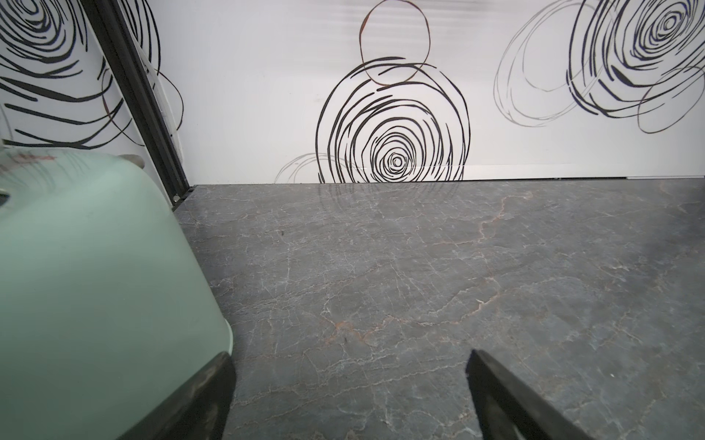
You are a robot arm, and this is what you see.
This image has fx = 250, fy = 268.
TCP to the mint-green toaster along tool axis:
20 mm
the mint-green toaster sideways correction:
left: 111 mm
